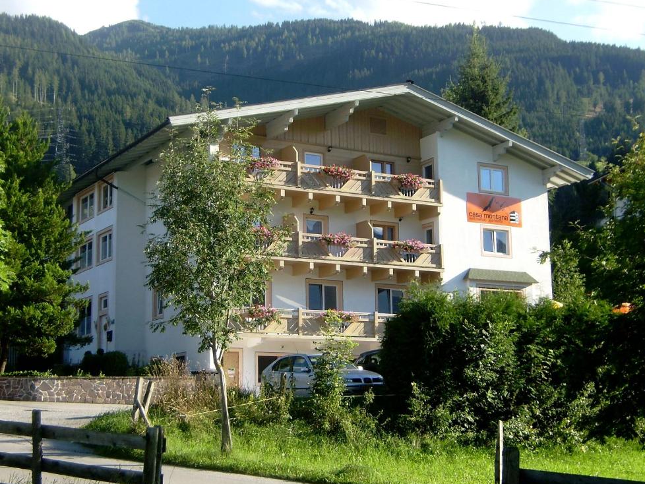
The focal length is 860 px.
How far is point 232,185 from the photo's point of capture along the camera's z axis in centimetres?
1975

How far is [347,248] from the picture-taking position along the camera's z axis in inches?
1437

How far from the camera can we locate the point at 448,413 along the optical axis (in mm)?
20618

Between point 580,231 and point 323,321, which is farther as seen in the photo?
point 323,321

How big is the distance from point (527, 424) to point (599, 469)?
280 centimetres

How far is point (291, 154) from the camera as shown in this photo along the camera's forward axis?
3669 cm

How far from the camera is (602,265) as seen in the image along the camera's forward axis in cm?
1208

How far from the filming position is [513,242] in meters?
40.6

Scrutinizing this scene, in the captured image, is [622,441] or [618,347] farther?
[622,441]

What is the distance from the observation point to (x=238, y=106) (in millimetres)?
22376

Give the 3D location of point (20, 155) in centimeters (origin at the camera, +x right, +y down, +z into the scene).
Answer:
(-1147, -327, 3269)

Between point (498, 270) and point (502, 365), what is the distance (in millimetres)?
19260

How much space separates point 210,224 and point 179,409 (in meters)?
5.18

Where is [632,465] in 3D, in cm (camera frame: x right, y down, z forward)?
(695, 500, 1937)

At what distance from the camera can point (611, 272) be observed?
11067 mm

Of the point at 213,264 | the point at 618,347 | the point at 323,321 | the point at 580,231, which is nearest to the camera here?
the point at 618,347

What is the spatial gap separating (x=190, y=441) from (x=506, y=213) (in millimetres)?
24564

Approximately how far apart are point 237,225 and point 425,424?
6.58m

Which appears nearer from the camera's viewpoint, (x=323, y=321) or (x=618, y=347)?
(x=618, y=347)

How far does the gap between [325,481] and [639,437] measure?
6.36 m

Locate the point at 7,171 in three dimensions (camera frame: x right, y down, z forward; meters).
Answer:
(-11.87, -2.67, 32.41)

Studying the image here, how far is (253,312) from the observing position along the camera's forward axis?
22.7m

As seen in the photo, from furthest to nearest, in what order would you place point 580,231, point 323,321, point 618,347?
point 323,321 > point 580,231 > point 618,347
